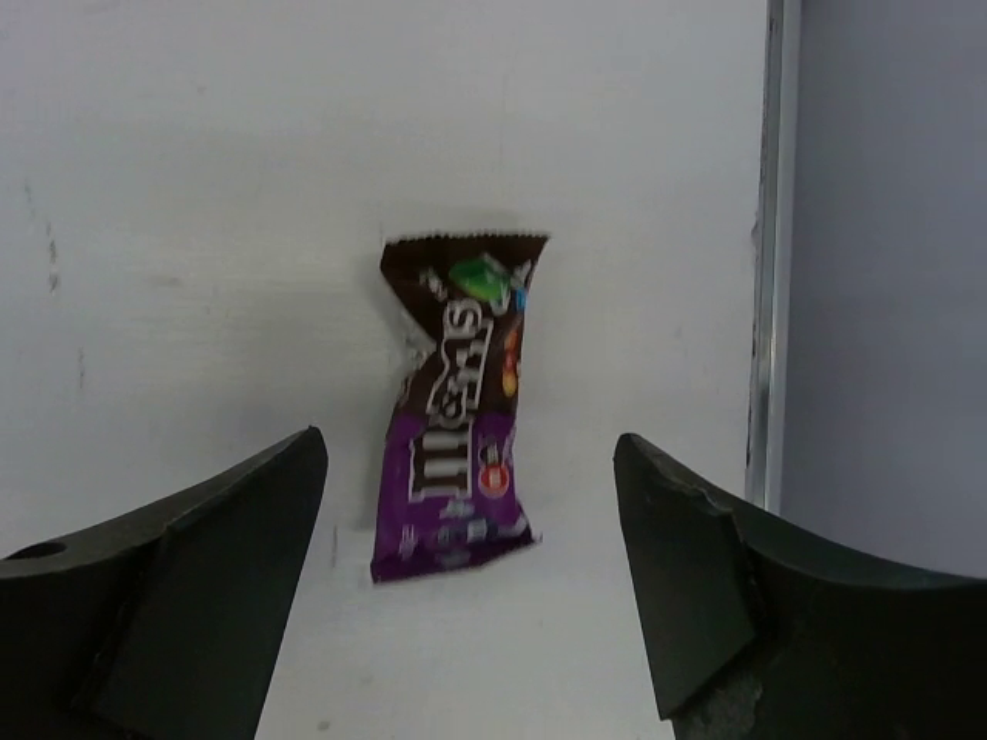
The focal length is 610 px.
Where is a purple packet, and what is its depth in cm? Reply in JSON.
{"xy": [451, 512], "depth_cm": 21.1}
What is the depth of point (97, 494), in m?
0.20
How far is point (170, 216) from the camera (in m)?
0.20
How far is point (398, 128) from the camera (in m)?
0.22
